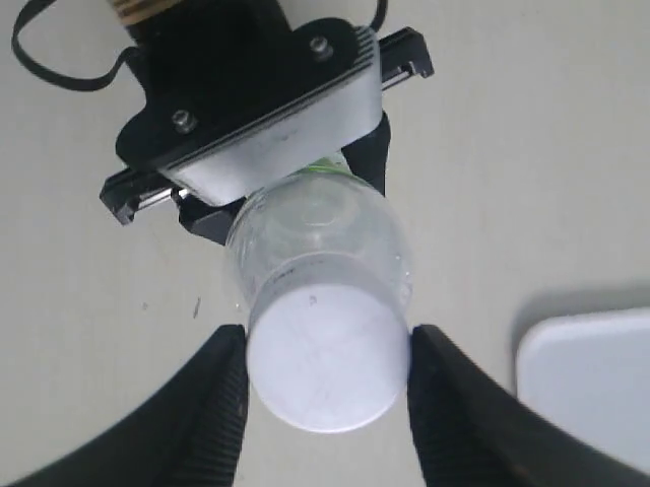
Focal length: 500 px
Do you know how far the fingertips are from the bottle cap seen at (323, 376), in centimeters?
I estimate 2.8 centimeters.
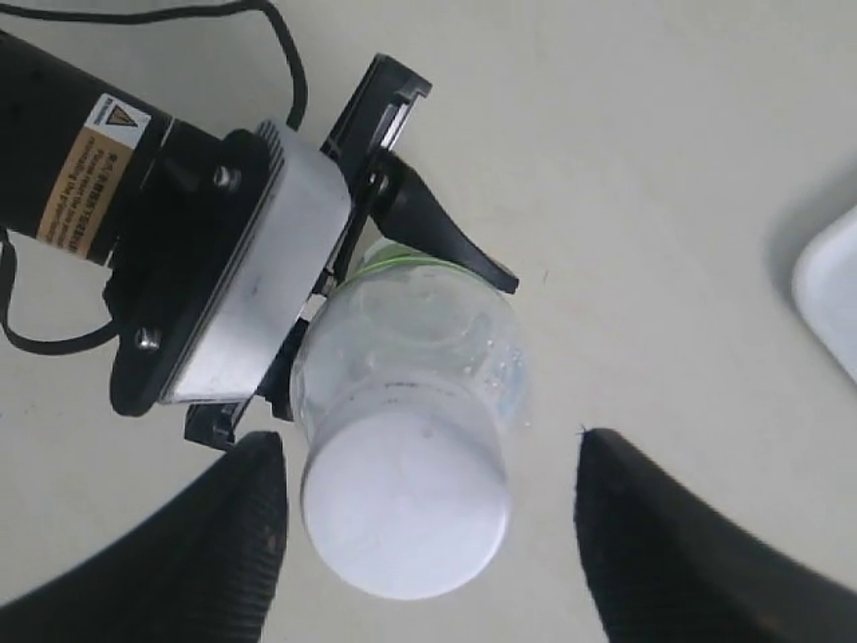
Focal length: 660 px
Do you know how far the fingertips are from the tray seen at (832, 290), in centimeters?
I estimate 30.6 centimeters.
